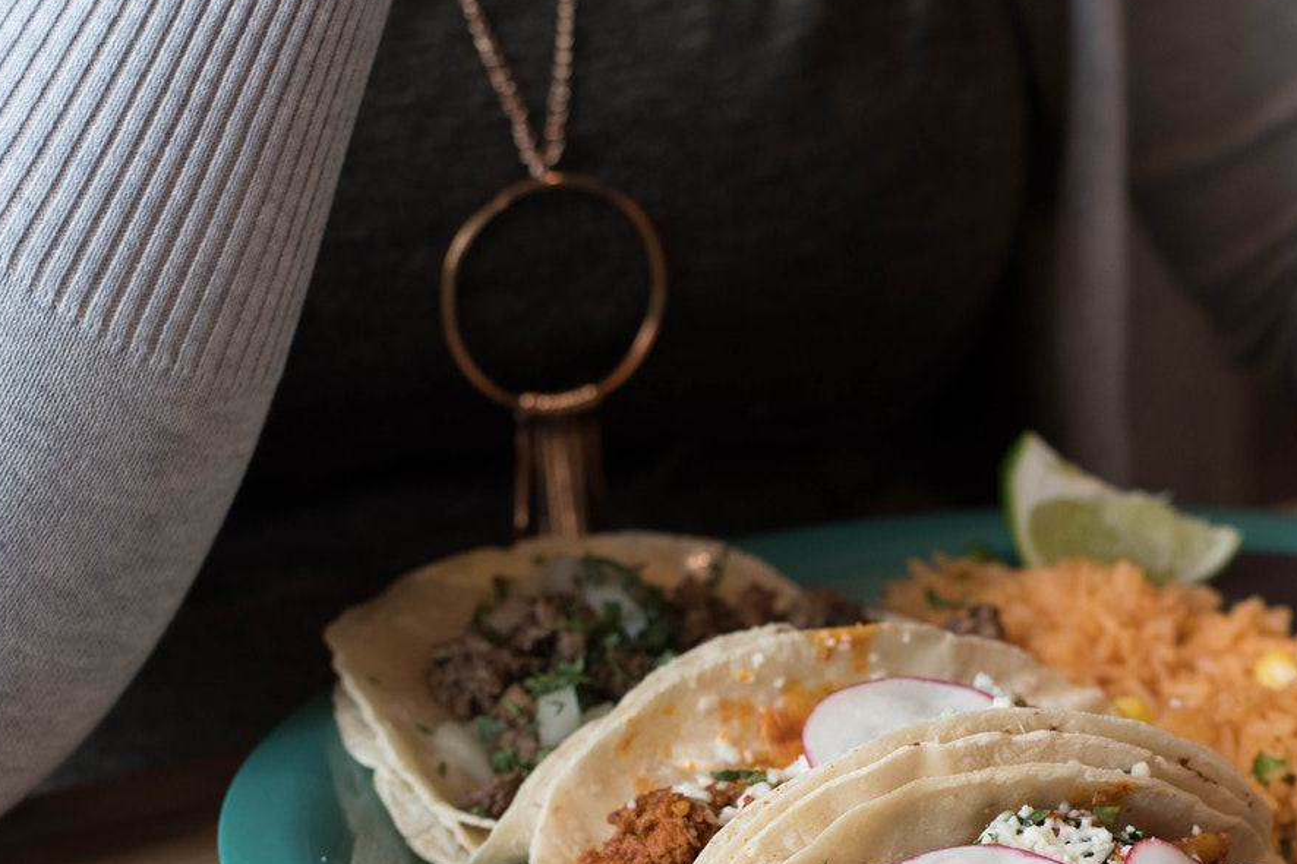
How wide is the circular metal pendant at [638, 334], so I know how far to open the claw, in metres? 0.054 m
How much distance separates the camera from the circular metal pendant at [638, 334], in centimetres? 70.8 cm
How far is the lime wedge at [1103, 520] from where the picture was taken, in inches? 27.5 in
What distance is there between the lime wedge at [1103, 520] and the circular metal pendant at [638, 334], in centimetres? 11.9 cm
